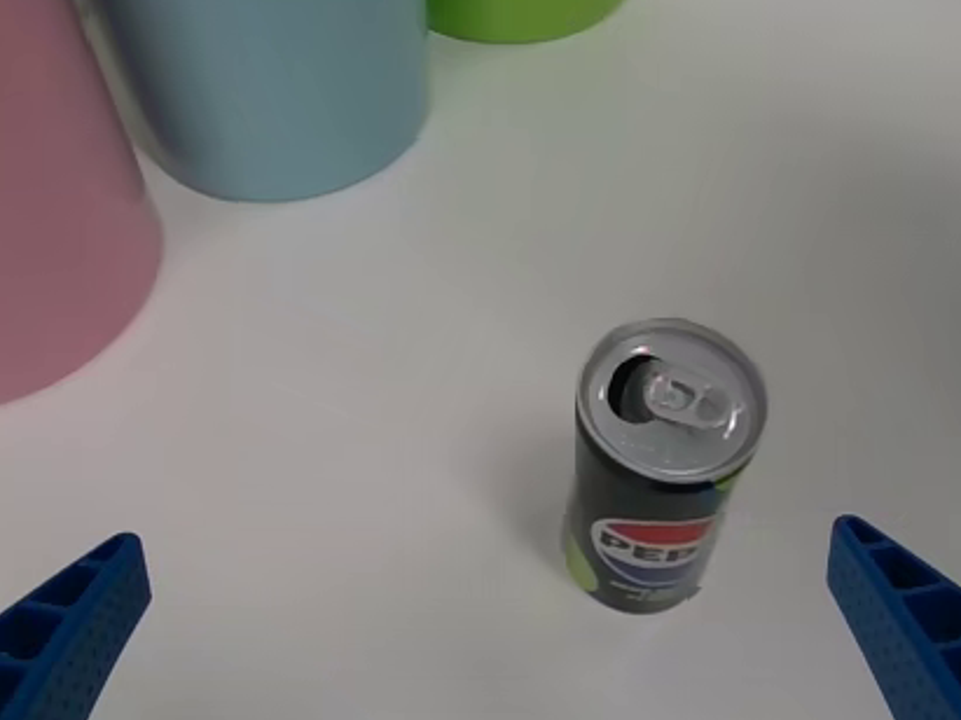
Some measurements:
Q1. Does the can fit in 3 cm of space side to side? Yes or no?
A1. no

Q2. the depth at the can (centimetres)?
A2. 24.7 cm

